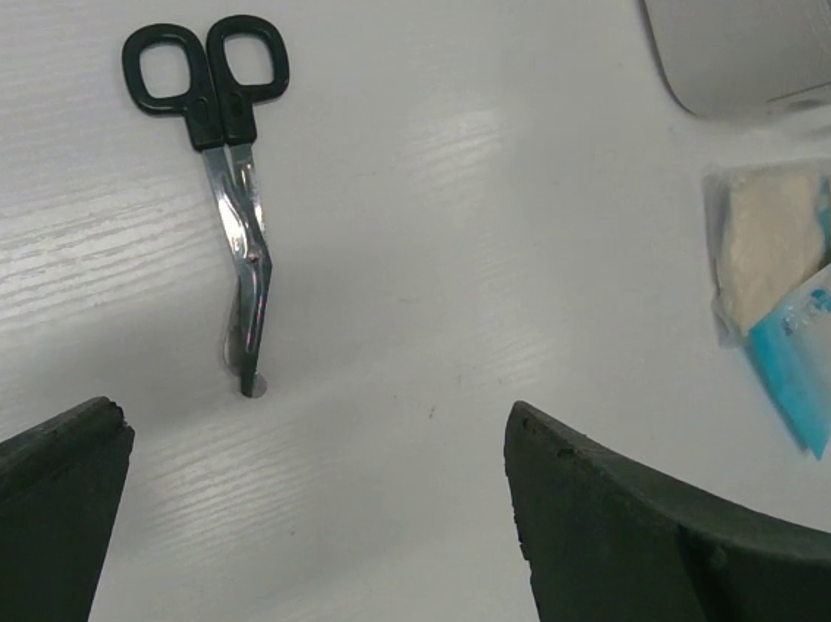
Prompt: What's the approach distance from the fingertips to the scissors? Tell me briefly.
Response: Approximately 14.1cm.

Prompt: What's the lateral misalignment of the scissors relative to the jaws? Tell me briefly.
Response: 4.1cm left, roughly.

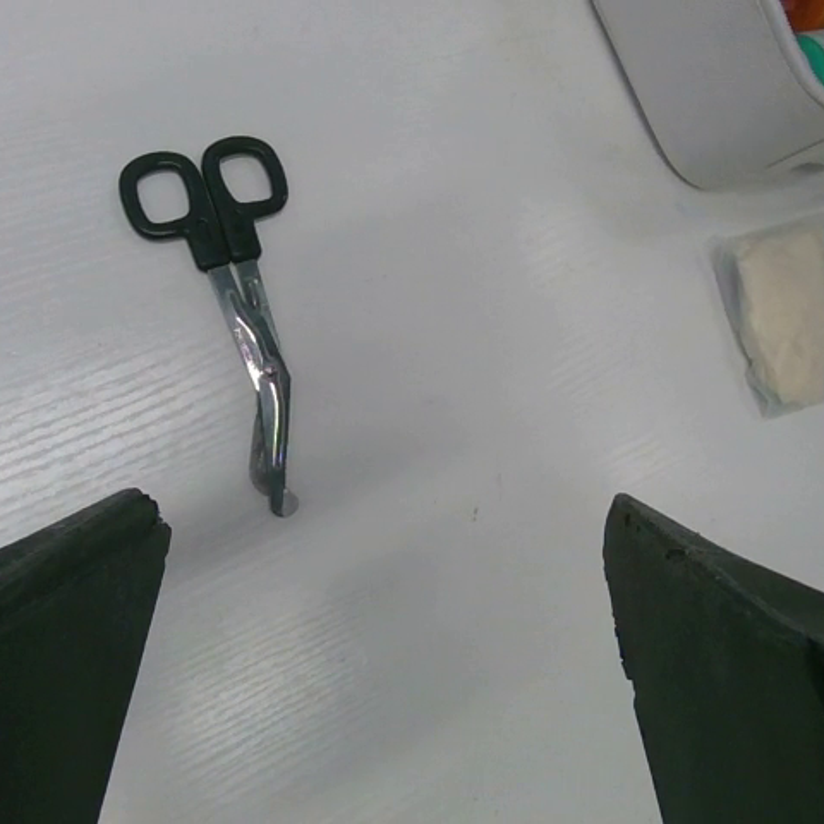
Prompt: What's the approach distance from the fingertips to the scissors? Tell me briefly.
Response: Approximately 15.5cm.

Prompt: What's the lateral misalignment of the scissors relative to the jaws? Tell me briefly.
Response: 6.7cm left, roughly.

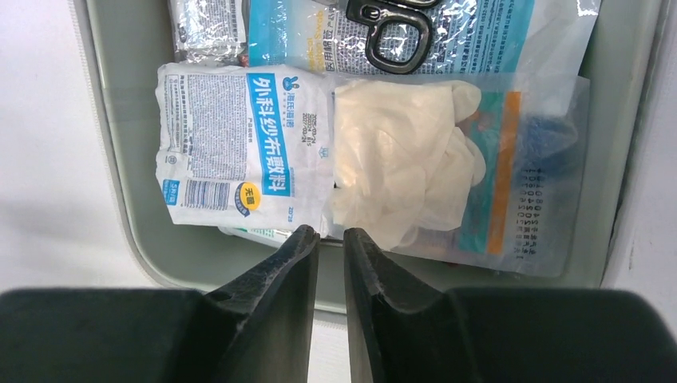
Prompt: What's the approach distance from the fingertips to the white gauze packet at column 245, row 167? Tell me briefly.
Response: Approximately 6.0cm.

Prompt: What's the lateral misalignment of the white gauze packet at column 245, row 167 relative to the jaws? Tell me briefly.
Response: 5.1cm left, roughly.

